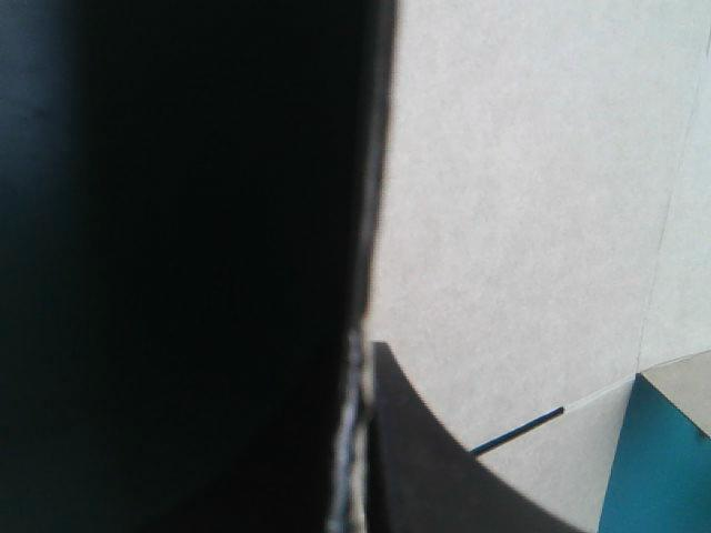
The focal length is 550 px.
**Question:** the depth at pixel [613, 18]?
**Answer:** ~188 mm

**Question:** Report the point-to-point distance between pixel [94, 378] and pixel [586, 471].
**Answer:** ~239 mm

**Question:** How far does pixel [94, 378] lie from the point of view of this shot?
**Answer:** ~117 mm

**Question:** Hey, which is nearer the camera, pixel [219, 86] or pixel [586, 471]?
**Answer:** pixel [219, 86]

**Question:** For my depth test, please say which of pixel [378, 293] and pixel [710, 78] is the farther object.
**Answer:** pixel [710, 78]

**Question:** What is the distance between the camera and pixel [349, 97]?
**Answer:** ~135 mm

